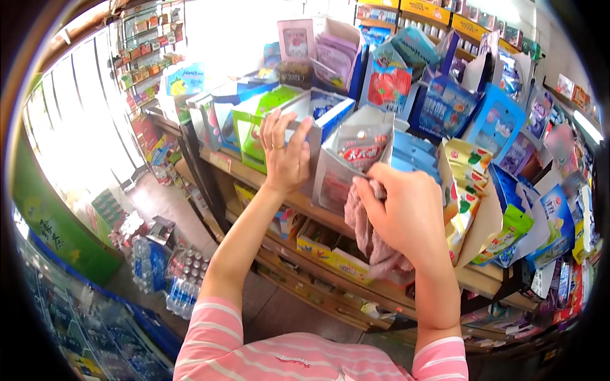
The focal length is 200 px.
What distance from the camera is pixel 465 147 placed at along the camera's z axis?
26.1cm

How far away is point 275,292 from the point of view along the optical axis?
4.053ft

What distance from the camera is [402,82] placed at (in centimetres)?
30.6

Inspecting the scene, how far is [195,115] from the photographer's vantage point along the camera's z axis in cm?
42.8

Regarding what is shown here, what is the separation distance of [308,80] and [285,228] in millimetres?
424

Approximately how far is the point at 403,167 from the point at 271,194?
22.1cm

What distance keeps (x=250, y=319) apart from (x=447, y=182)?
1.44m

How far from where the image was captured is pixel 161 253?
1085 millimetres

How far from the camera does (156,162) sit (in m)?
0.66

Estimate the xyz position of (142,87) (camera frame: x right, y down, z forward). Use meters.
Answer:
(-1.873, -1.117, 1.317)

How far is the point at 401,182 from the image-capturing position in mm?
166

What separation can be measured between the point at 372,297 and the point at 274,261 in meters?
0.52

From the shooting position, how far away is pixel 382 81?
321mm

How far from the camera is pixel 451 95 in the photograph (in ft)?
0.82

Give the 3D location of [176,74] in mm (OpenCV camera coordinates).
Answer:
(-349, -294, 352)

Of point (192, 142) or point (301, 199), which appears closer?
point (301, 199)

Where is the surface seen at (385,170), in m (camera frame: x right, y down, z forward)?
(0.073, -0.018, 0.183)

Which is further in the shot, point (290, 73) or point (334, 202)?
point (290, 73)

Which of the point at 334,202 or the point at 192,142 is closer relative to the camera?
the point at 334,202

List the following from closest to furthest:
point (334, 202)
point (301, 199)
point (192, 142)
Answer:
point (334, 202), point (301, 199), point (192, 142)

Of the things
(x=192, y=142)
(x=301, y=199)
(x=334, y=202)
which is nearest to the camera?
(x=334, y=202)

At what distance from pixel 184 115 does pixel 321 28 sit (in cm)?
41.2

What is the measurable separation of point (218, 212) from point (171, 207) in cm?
148.4
